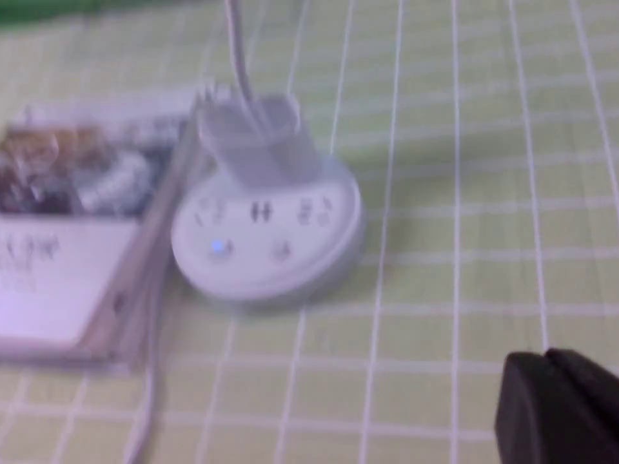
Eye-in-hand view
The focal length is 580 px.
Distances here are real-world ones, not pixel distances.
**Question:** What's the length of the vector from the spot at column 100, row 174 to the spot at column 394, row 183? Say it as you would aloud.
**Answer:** twenty-three centimetres

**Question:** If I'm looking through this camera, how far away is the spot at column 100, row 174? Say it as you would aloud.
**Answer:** forty-six centimetres

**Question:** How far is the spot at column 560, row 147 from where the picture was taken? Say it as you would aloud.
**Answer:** forty centimetres

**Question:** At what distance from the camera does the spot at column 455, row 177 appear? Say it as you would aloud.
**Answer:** forty-one centimetres

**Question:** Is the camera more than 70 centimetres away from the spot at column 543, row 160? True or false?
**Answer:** false

